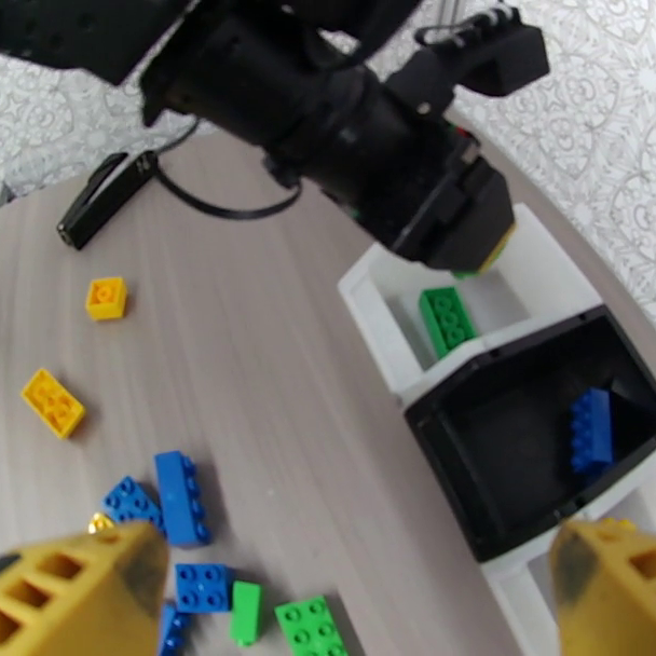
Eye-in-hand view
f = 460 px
### To drag the blue brick at <177, 481> away from the centre of the photo, which way should it be pulled, left or right?
A) right B) left
B

### If the goal is to get the blue brick at <177, 481> nearer the photo's vertical midline, should I tap its left or right side?
A) left B) right
A

### If a function returns true when its first argument is farther from the camera, does `check(the green brick at <246, 592>, the green lego at <450, 329>)` return true?
A) no B) yes
A

### Would it be wrong to say the green lego at <450, 329> is in the right half of the picture?
A) yes B) no
B

### Rebuilding this photo as paper cutout layers, should the green brick at <246, 592> be placed in front of the green lego at <450, 329>?
A) yes B) no
A

### If the photo were cut along a vertical line running between the green lego at <450, 329> and the green brick at <246, 592>, which piece would hold the green brick at <246, 592>, the left or right one?
A) left B) right
A

